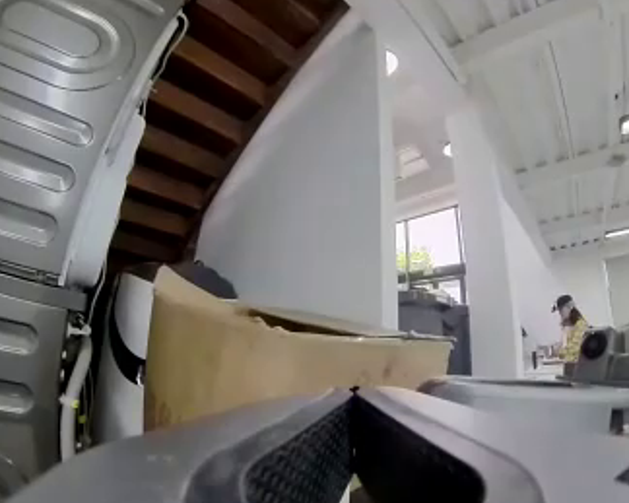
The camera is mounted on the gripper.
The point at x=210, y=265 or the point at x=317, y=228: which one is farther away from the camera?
point at x=210, y=265
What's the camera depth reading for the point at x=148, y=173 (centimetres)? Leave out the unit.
181
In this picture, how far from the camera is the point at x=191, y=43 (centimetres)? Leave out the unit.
132
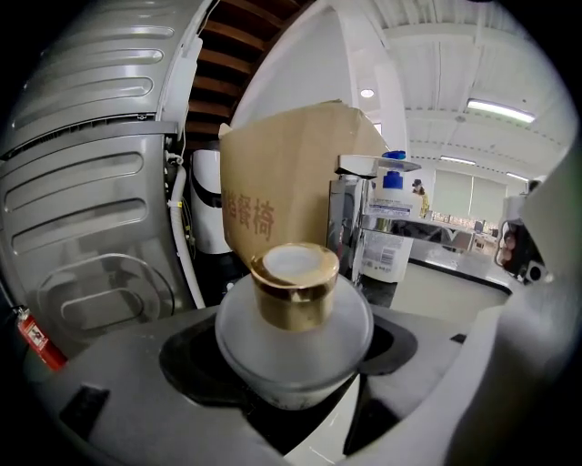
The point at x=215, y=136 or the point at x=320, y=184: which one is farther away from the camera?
point at x=215, y=136
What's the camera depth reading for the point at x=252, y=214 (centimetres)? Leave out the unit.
33
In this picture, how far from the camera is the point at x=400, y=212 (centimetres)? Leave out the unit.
16
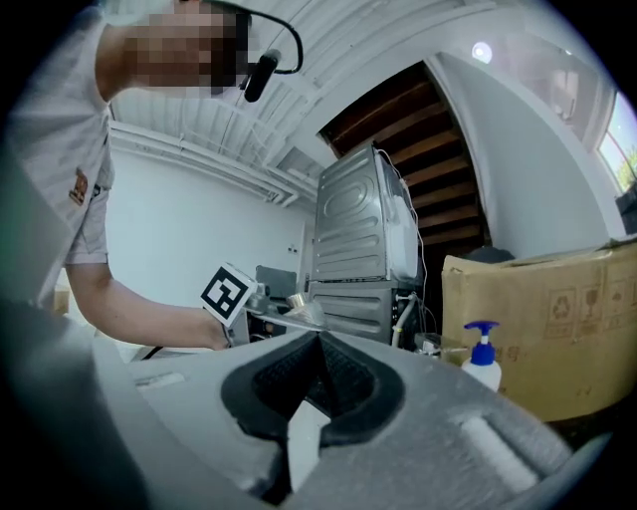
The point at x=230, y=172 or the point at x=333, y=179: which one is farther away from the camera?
point at x=230, y=172
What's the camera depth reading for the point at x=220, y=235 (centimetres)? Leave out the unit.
180
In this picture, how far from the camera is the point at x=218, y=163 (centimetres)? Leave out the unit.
161
